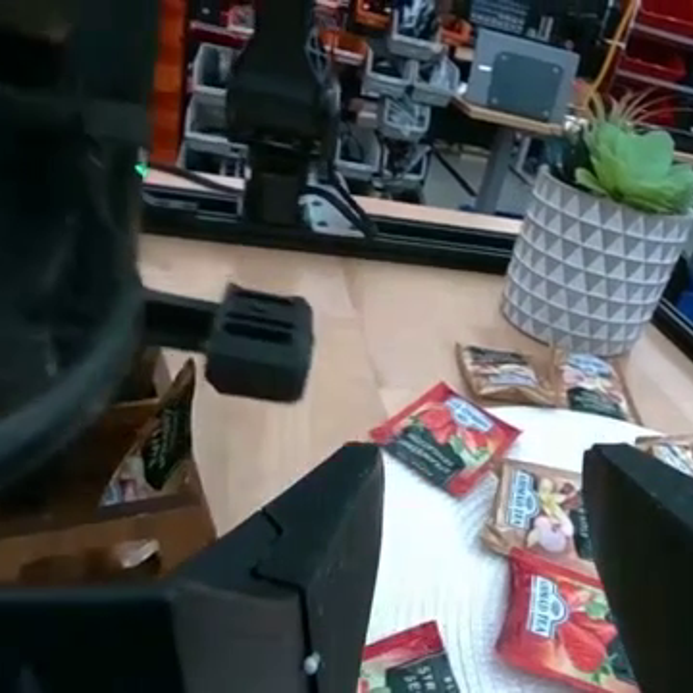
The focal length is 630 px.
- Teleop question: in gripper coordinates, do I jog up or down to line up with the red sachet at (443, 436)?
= down
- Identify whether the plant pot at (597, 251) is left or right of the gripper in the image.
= right
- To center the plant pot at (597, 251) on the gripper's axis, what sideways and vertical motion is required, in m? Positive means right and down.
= [0.121, 0.038]
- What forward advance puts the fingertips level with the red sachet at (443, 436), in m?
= 0.226
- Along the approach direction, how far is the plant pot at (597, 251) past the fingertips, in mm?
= 367
